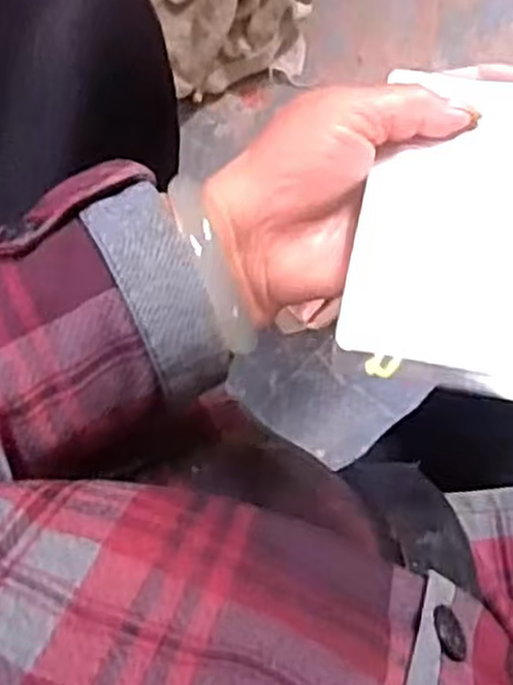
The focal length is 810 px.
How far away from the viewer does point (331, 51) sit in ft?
2.67

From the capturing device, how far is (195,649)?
0.678 ft

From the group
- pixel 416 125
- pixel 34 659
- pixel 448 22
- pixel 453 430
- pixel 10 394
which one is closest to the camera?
pixel 34 659

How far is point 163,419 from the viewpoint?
0.34m

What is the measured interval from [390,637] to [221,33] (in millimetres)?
635

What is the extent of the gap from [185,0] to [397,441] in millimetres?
467

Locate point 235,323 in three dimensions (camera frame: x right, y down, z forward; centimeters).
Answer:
(-0.8, -0.7, 31.5)

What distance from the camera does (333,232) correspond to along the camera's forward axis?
12.70 inches

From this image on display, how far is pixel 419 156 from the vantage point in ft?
1.07

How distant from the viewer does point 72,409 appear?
0.30m

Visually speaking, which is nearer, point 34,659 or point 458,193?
point 34,659

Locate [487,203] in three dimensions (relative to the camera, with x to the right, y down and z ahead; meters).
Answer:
(0.090, -0.054, 0.315)

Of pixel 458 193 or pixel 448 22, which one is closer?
pixel 458 193

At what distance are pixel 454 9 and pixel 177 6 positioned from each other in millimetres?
304

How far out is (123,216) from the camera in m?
0.30

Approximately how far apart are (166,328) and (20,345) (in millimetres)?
52

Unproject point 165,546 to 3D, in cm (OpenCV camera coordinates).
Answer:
(-2.6, 5.9, 23.6)

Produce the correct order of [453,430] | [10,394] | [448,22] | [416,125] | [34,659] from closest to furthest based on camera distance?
[34,659]
[10,394]
[416,125]
[453,430]
[448,22]

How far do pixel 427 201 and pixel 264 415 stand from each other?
0.52m

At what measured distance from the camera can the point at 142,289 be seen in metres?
0.29

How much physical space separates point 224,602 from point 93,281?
0.404 ft

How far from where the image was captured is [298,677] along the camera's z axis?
207 mm

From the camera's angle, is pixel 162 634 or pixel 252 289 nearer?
pixel 162 634
